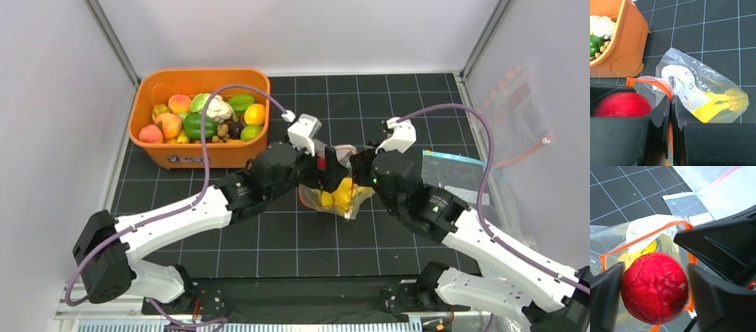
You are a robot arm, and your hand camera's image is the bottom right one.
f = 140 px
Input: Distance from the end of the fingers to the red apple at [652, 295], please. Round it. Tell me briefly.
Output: roughly 5cm
